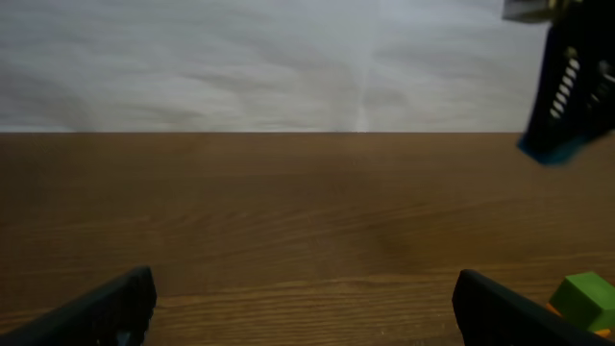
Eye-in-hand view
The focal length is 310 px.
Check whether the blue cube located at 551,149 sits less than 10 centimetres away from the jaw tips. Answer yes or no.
no
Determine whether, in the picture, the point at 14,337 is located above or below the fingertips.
In the picture, the point at 14,337 is below the fingertips.
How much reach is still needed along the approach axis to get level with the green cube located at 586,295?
Around 9.6 centimetres to go.
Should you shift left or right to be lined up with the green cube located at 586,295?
It's right for the green cube located at 586,295.
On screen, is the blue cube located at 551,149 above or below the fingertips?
The blue cube located at 551,149 appears above the fingertips in the image.
